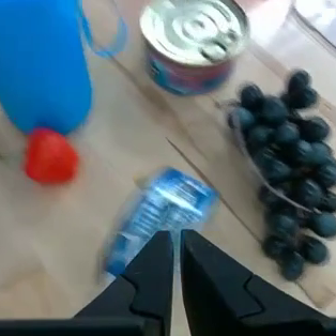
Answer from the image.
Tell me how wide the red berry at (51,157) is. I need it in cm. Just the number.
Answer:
3.8
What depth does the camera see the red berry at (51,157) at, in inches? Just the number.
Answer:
9.6
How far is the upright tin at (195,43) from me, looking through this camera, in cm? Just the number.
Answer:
27.2
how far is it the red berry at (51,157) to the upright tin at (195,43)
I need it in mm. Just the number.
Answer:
142
